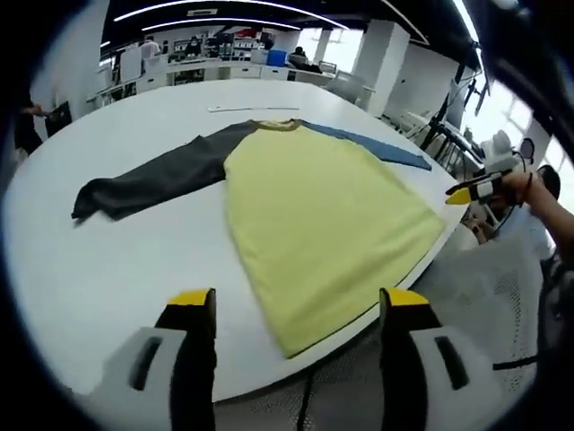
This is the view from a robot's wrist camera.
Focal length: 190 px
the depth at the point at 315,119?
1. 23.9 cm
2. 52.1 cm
2
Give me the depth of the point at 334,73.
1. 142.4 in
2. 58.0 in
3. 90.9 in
1
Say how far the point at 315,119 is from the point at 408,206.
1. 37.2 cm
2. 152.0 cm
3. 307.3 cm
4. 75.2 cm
1
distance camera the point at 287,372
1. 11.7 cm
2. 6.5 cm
1
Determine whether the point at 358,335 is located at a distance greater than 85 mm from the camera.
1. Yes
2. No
1
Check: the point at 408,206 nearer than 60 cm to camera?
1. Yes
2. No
1
